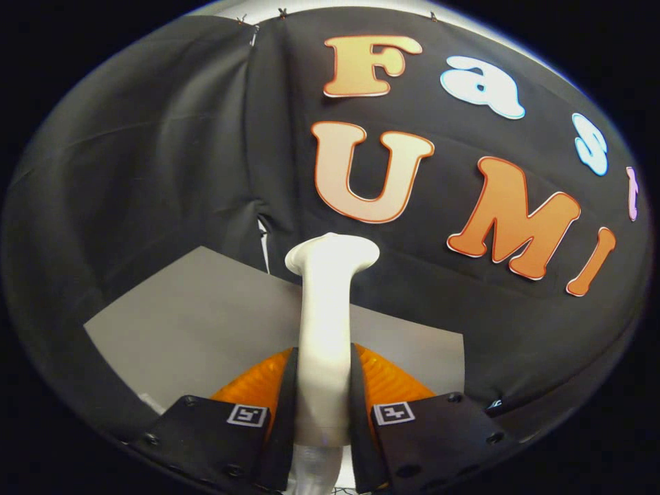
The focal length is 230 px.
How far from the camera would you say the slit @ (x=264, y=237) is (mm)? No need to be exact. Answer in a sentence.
The slit @ (x=264, y=237) has a depth from the camera of 963 millimeters.
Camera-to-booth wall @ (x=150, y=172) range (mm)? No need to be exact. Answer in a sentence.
The estimated depth of the booth wall @ (x=150, y=172) from the camera is 388 millimeters.
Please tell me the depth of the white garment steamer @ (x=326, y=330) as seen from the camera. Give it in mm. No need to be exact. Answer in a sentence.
The distance from the camera to the white garment steamer @ (x=326, y=330) comes out to 127 millimeters.
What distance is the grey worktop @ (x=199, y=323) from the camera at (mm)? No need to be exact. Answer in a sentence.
The depth of the grey worktop @ (x=199, y=323) is 242 millimeters.
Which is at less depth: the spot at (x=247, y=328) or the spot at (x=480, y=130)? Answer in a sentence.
For the spot at (x=247, y=328) versus the spot at (x=480, y=130), closer to the camera is the spot at (x=247, y=328).
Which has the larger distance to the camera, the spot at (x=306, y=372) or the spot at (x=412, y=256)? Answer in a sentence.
Between the spot at (x=412, y=256) and the spot at (x=306, y=372), the one that lies farther from the camera is the spot at (x=412, y=256).
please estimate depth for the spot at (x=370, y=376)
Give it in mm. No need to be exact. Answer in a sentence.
The spot at (x=370, y=376) sits 97 millimeters from the camera.
